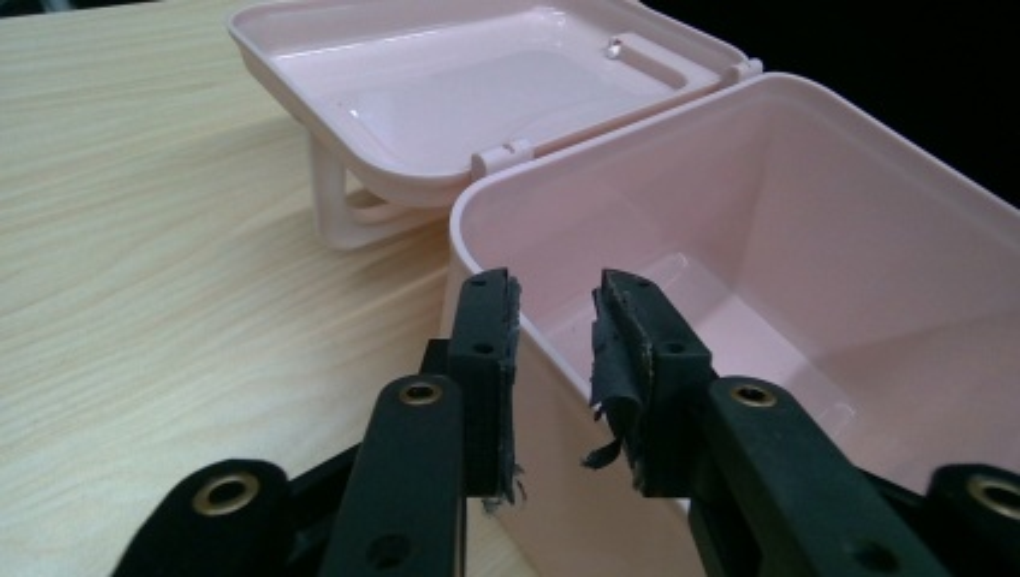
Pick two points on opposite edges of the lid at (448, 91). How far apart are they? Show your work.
True size ≈ 19.1 cm
Edge pixels: (273, 91), (706, 91)
Apparent size = 706 − 273 = 433 px
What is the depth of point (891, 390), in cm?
27.0
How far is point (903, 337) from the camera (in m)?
0.257
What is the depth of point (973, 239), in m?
0.221
